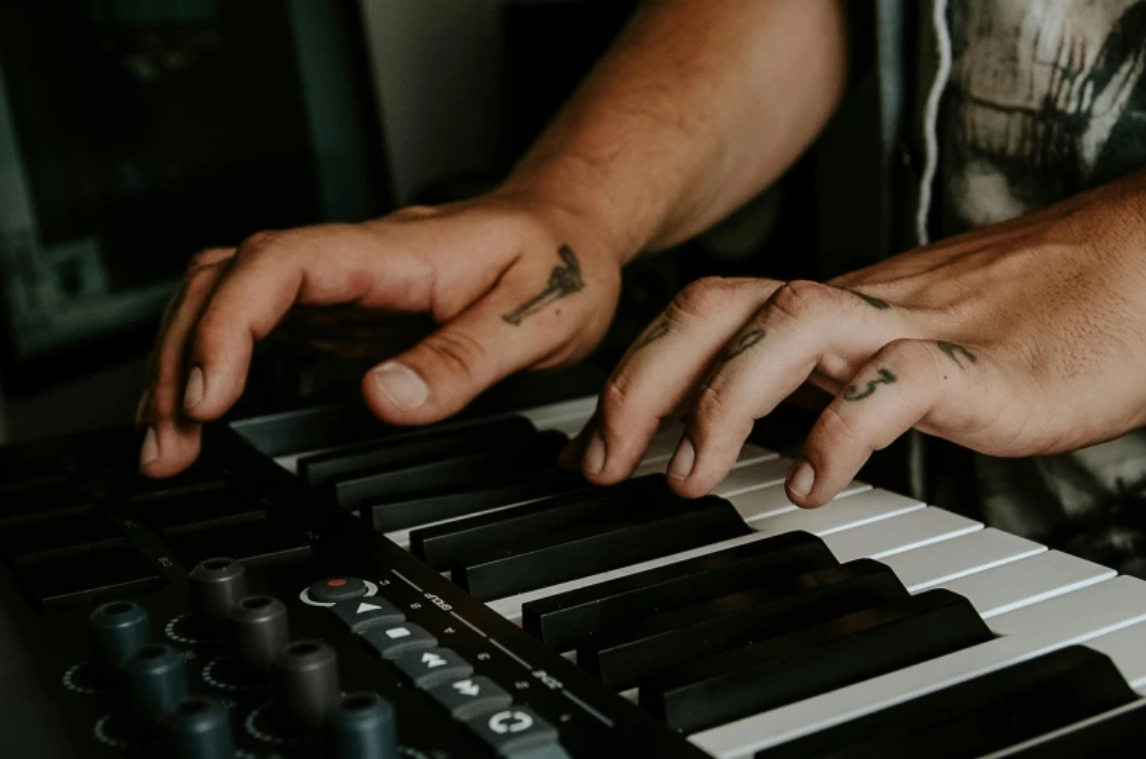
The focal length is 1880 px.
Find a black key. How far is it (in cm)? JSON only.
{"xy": [812, 660], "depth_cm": 45.6}
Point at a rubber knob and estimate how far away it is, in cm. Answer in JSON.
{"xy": [116, 638], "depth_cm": 45.2}
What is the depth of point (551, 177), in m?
0.747
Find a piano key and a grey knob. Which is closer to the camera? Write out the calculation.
Piano key: pixel (764, 530), depth ≈ 55.9 cm
Grey knob: pixel (307, 682), depth ≈ 42.4 cm
Depths: 42.4 < 55.9
Closer: grey knob
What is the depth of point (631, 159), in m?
0.772
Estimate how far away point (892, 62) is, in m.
0.804
